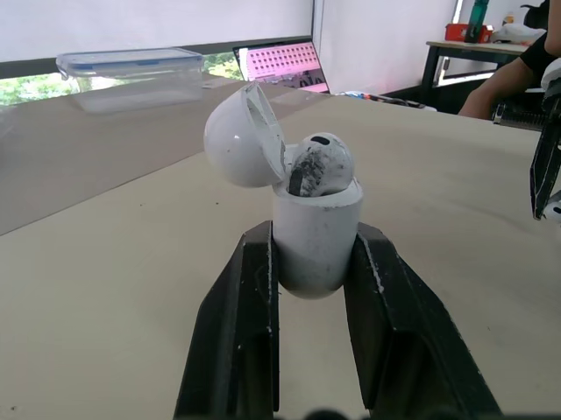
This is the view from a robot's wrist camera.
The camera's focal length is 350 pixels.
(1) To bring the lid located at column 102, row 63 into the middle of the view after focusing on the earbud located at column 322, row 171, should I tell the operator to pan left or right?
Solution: left
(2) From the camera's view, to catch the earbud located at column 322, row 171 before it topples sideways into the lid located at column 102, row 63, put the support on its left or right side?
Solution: left
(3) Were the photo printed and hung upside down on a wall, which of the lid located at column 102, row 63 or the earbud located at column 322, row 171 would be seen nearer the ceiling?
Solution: the earbud
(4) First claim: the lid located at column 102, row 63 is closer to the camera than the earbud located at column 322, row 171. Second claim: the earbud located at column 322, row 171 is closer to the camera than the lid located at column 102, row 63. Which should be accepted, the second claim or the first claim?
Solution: the second claim
